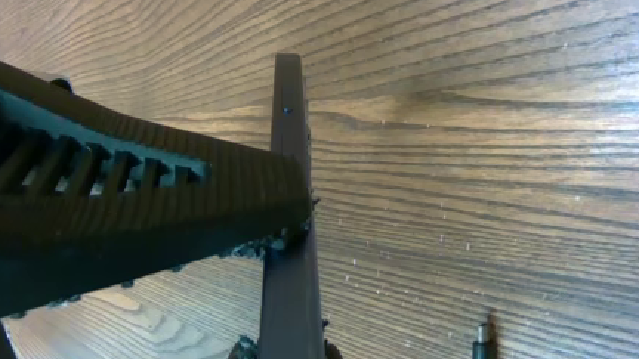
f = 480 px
Query: How much distance separates the camera from point (611, 263) in metres? A rough figure will do.
Result: Roughly 0.17 metres.
Query: Tell me how far into the scene point (364, 223) sits, measured from the camera. In metres, please. A rough figure will do.
Result: Roughly 0.25 metres.
Query: Need depth of point (216, 226) from the camera. In metres, please. A rough figure will do.
Result: Roughly 0.06 metres.
Query: Compare the depth of point (403, 33) and point (232, 207); which is closer to the camera?
Result: Point (232, 207).
Query: How far does point (123, 294) lie from the point of view of this shot in metres? A rough figure will do.
Result: Roughly 0.45 metres.
Query: Estimate the distance from the camera to point (607, 179). In metres, please. A rough figure will do.
Result: Roughly 0.17 metres.
Query: Please determine how far apart point (364, 223) and point (232, 207) are. In metres, please. A rough figure will do.
Result: Roughly 0.19 metres.
